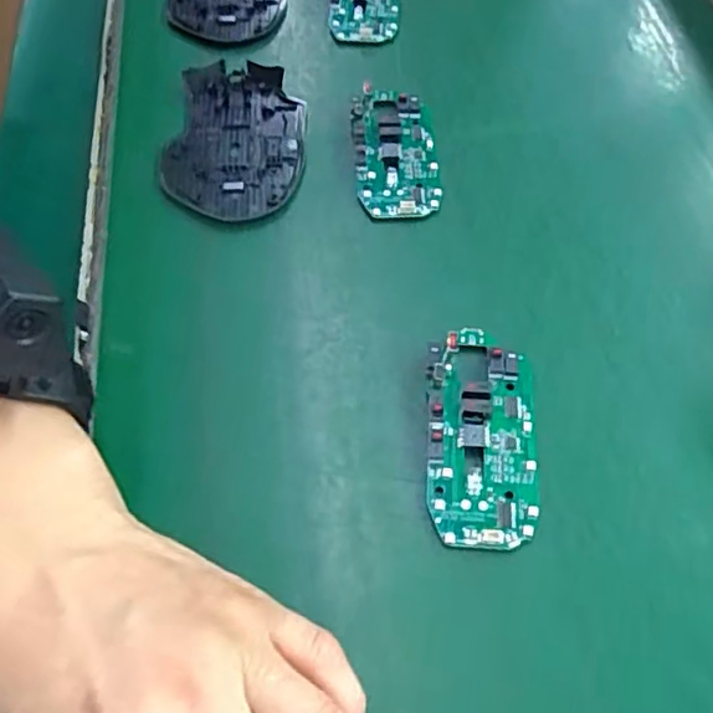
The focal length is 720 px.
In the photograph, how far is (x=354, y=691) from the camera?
0.754 feet

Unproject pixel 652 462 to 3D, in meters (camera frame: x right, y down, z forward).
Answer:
(0.127, 0.045, 0.303)

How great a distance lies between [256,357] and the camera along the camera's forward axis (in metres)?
0.327

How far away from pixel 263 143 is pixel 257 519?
0.677 ft

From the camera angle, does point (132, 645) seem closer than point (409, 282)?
Yes

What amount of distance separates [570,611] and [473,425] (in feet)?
0.263

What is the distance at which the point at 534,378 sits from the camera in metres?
0.319

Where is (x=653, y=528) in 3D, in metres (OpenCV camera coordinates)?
(0.119, 0.069, 0.286)

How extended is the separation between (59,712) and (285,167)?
0.884 ft

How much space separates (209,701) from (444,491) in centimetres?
12.4

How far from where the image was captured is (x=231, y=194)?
0.368 metres

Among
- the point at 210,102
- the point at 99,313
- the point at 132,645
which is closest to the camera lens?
the point at 132,645

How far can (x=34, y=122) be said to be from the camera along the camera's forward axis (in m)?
0.392

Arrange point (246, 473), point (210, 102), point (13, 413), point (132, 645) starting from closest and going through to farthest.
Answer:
point (132, 645), point (13, 413), point (246, 473), point (210, 102)

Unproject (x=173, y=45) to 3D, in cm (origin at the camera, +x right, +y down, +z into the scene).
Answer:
(-10.9, -18.5, 42.2)

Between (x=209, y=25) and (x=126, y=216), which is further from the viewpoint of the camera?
(x=209, y=25)

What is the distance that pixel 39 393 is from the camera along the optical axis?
0.793ft

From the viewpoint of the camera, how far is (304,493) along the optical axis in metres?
0.293

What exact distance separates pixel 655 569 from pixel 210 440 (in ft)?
0.607

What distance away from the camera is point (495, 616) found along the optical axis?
0.269 meters

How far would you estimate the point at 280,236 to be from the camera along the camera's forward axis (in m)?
0.359

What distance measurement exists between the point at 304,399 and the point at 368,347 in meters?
0.038

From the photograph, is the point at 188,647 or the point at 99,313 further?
the point at 99,313
